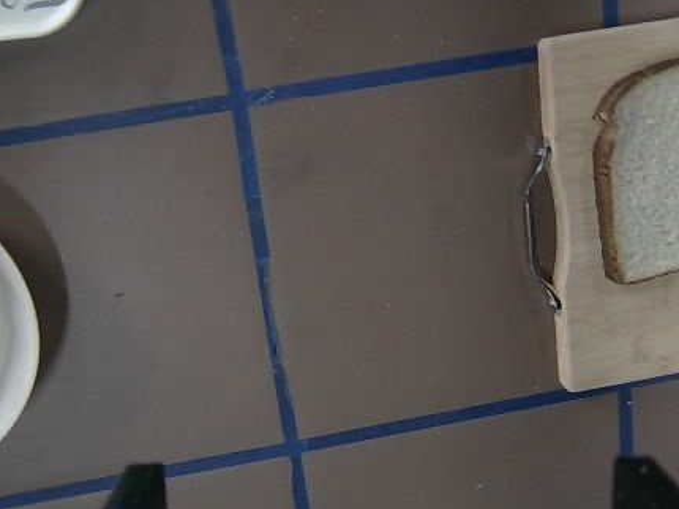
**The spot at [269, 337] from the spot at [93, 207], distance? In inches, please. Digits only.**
5

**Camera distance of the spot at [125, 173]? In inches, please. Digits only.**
18

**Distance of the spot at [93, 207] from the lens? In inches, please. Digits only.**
18

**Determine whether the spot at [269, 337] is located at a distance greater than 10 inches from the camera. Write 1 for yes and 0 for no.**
1

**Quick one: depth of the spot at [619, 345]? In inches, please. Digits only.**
20

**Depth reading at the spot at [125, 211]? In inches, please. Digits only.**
18

